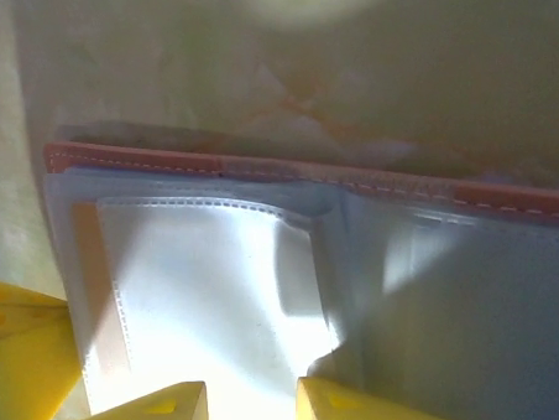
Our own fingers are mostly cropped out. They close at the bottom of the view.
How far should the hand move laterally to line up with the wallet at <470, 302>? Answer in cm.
3.3 cm right.
